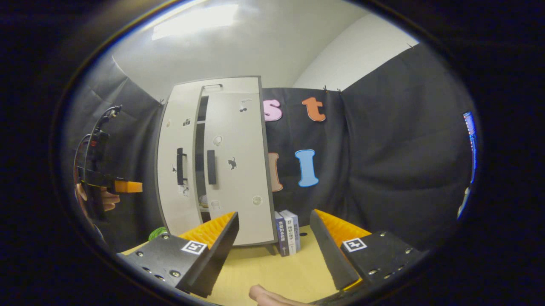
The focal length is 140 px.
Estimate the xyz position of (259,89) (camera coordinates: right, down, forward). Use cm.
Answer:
(-7.4, -40.6, 65.0)

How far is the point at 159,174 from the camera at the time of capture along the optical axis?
1.455ft

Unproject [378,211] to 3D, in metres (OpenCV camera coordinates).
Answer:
(0.791, 0.473, 0.711)

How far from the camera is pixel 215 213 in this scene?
47.5cm

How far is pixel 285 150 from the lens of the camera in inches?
39.88

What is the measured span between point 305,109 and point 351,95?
0.519 metres

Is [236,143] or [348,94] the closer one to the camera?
[236,143]

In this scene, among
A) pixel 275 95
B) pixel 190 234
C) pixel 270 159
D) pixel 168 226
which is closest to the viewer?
pixel 190 234

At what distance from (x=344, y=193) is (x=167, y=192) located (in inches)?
49.49

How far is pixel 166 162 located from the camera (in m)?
0.473

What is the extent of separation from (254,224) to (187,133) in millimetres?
538

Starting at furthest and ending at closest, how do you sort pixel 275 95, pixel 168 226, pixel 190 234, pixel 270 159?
pixel 275 95
pixel 270 159
pixel 168 226
pixel 190 234

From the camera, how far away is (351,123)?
1062mm

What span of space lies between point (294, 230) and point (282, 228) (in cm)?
6.9

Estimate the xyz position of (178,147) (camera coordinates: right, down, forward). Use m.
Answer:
(-0.421, -0.044, 0.497)

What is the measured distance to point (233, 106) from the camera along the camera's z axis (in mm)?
592

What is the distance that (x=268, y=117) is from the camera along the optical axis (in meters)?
1.055

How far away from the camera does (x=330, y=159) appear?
103.2cm

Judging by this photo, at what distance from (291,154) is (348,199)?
2.350 feet

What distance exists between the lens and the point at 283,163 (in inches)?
39.05

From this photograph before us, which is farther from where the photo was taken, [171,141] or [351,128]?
[351,128]

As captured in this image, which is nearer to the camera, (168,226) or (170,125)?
(168,226)

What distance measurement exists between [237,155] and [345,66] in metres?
1.692
